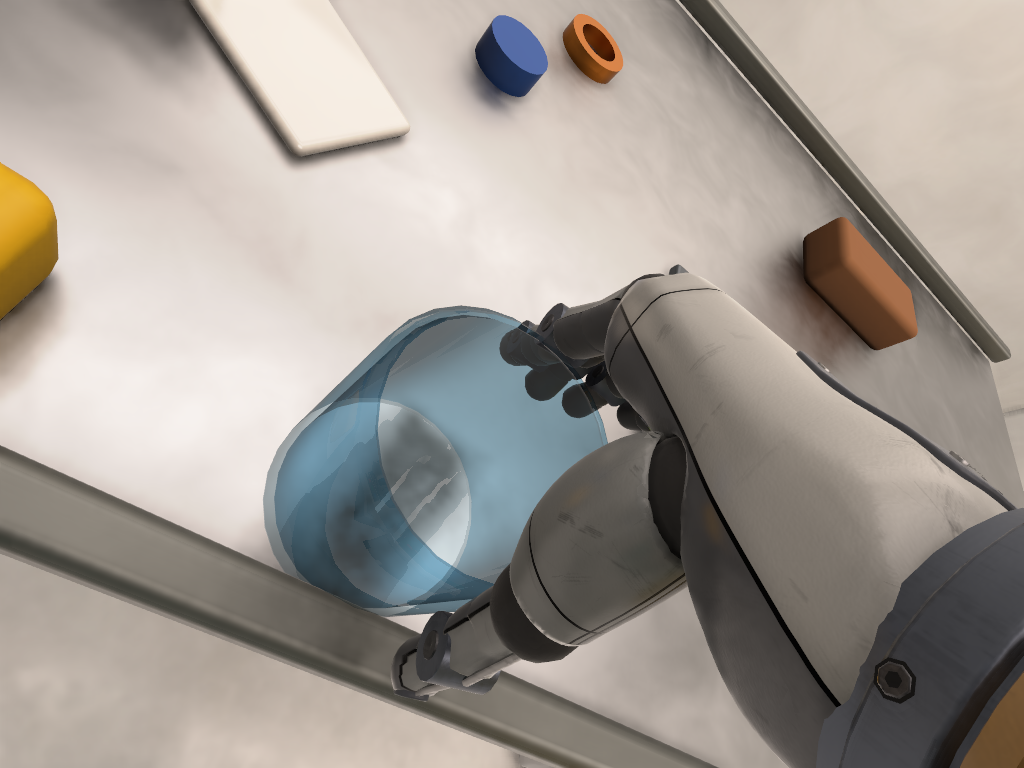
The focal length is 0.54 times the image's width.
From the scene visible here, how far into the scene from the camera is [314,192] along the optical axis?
256 mm

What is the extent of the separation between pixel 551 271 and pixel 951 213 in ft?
10.156

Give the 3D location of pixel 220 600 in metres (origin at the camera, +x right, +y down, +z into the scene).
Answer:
(-0.082, 0.061, 0.160)

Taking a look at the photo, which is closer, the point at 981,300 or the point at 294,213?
the point at 294,213

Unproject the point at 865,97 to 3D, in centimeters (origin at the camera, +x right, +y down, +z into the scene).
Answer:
(144.9, -117.5, 232.4)

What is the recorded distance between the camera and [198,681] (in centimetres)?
85.7

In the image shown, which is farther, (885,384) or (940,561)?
(885,384)

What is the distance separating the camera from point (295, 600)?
171 millimetres

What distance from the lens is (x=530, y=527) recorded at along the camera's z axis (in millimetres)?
113

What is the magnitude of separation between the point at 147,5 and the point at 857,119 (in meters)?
2.860

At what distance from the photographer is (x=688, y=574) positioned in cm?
8.8

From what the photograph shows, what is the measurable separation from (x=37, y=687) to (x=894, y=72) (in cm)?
306.4

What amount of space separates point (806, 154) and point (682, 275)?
683 mm

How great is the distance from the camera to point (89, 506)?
0.150 m

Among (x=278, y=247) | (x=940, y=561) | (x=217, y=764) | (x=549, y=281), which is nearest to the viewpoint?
(x=940, y=561)

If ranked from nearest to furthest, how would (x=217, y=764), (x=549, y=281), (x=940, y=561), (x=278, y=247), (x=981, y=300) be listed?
(x=940, y=561)
(x=278, y=247)
(x=549, y=281)
(x=217, y=764)
(x=981, y=300)

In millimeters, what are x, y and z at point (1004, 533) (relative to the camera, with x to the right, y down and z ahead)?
(55, 17, 63)

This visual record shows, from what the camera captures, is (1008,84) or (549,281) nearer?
(549,281)

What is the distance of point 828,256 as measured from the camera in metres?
0.530

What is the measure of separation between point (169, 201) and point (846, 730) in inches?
9.90

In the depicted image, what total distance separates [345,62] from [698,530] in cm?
29.2

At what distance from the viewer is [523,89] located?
36.8 centimetres

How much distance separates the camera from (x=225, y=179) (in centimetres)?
23.2
